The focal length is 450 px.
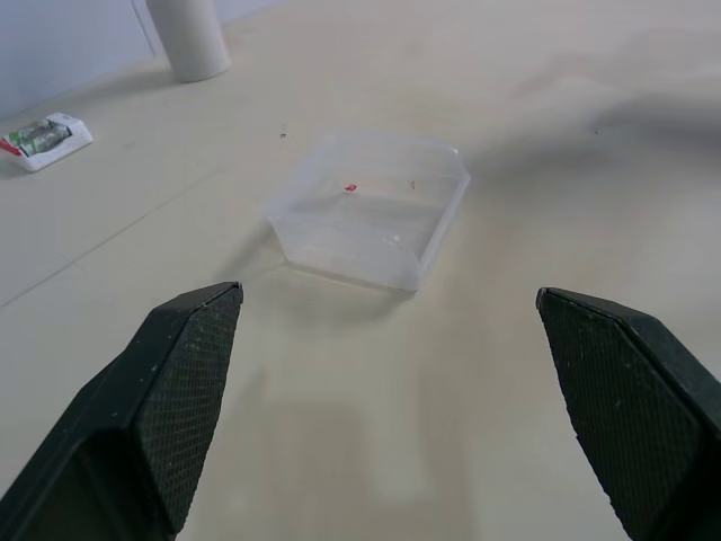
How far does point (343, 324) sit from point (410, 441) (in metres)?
0.073

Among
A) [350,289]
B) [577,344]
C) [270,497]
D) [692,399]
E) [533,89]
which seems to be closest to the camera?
[692,399]

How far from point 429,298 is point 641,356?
0.171 m

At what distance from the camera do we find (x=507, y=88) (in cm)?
41.1

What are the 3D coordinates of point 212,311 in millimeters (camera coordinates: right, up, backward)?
(-28, -7, -85)

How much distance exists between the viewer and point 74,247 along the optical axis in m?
0.324

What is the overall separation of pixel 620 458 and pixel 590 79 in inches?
16.80

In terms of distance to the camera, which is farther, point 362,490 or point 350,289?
point 350,289

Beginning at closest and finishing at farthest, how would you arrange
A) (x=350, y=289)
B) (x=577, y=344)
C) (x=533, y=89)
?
(x=577, y=344) < (x=350, y=289) < (x=533, y=89)

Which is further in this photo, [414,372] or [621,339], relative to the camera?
[414,372]

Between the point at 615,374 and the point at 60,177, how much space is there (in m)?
0.484

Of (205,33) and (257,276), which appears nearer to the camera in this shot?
(257,276)

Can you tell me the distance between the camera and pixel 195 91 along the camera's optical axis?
1.723 ft

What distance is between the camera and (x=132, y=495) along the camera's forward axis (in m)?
0.061

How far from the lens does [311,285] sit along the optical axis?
257 mm

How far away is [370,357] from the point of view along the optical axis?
0.216 meters

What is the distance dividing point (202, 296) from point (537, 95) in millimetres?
398

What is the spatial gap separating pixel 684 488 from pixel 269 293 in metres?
0.220

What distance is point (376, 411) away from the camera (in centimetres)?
19.4

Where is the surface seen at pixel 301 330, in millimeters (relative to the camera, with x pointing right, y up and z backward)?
(-30, -30, -235)

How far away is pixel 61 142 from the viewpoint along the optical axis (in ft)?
1.455

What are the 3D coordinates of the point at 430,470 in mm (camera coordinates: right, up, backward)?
(29, -77, -173)

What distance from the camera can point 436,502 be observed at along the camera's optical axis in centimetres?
16.4
